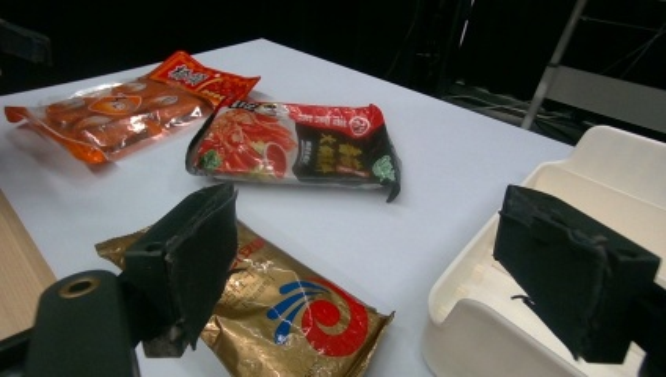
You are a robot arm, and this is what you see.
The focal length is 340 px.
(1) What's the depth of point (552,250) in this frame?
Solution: Approximately 0.074 meters
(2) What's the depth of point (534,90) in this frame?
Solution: Approximately 2.028 meters
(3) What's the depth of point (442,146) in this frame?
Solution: Approximately 0.415 meters
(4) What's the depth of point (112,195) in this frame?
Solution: Approximately 0.316 meters
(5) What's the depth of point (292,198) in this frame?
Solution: Approximately 0.326 meters
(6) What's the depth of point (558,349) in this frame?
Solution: Approximately 0.217 meters
